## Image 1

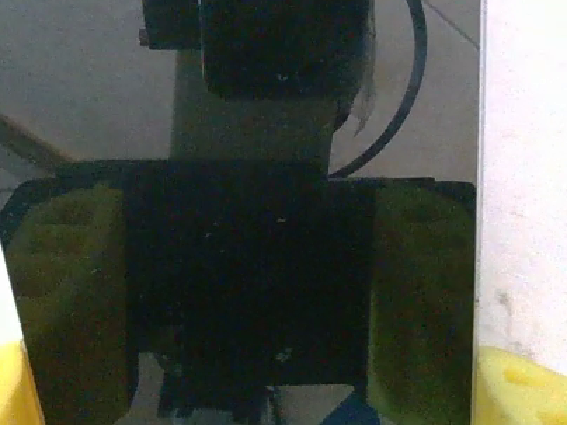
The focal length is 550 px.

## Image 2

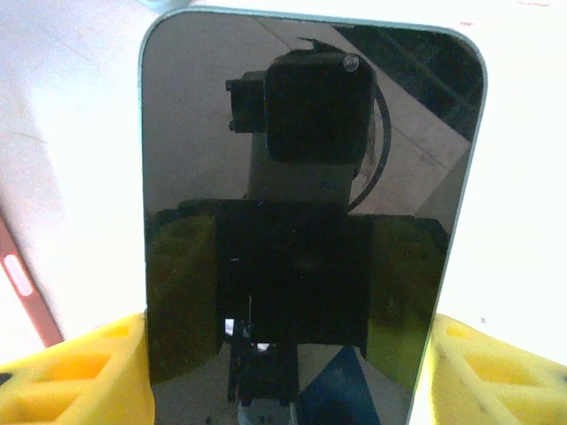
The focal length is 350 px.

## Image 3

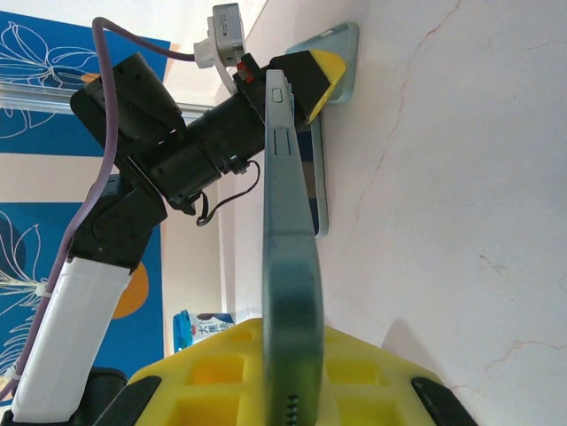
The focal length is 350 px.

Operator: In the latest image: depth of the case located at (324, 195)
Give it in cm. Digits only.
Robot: 38.1
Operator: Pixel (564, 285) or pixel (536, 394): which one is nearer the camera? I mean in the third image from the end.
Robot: pixel (536, 394)
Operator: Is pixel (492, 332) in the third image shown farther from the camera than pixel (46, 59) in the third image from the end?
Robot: Yes.
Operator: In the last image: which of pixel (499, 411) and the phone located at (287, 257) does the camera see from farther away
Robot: pixel (499, 411)
